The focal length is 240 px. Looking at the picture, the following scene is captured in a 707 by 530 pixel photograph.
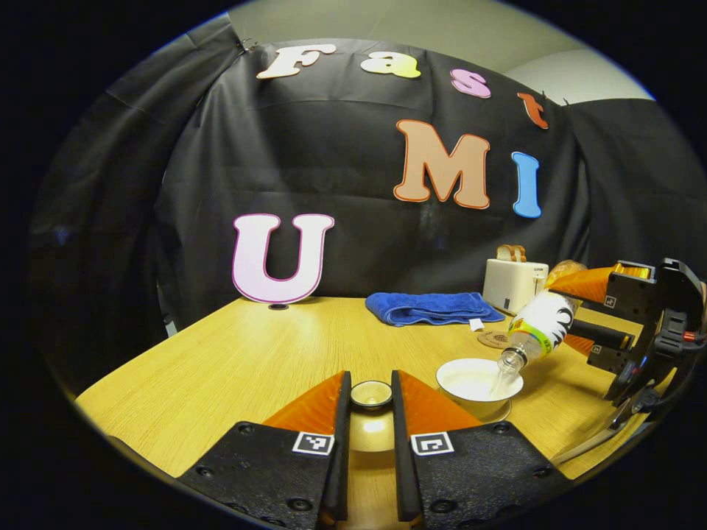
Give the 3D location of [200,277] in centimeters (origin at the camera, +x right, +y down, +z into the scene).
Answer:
(-47.1, 4.1, 61.7)

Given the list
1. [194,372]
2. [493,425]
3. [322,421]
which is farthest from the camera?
[194,372]

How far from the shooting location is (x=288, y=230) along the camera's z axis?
2.150 feet

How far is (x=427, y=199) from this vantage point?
0.66m

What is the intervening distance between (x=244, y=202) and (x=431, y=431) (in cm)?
71.9

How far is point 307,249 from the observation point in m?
0.66

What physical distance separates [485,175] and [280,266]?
74.8 cm

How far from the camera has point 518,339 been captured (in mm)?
167

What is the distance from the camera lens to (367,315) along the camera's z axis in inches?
21.49

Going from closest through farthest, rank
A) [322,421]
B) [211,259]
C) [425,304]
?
[322,421] → [425,304] → [211,259]

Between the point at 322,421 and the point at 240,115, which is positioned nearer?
the point at 322,421

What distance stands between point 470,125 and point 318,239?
2.329ft

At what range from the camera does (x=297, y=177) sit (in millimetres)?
632

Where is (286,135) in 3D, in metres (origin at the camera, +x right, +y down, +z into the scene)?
(-0.213, -0.451, 0.605)

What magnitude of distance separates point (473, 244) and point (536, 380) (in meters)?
0.57

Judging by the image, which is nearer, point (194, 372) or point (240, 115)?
point (194, 372)

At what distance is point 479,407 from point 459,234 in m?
0.64

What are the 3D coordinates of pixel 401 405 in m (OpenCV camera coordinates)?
(0.023, 0.081, 0.099)

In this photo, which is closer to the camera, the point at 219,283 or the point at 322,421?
the point at 322,421

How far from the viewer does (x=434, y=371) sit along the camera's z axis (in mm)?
279

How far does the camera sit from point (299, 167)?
62.7 cm

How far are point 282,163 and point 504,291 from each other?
76.6cm

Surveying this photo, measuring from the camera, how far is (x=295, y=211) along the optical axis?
2.126ft
